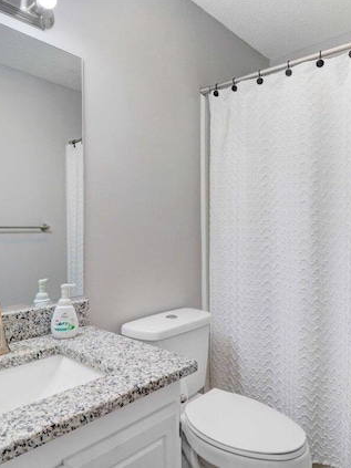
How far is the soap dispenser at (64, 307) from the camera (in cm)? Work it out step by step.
Edges: (64, 283), (64, 338)
True size ≈ 18.9 cm
Size in the image = 338 − 283 = 55 px
Focal length ≈ 340 px
Distance from the camera = focal length × true size ÷ size in the image = 340 × 18.9 ÷ 55 = 116.8 cm
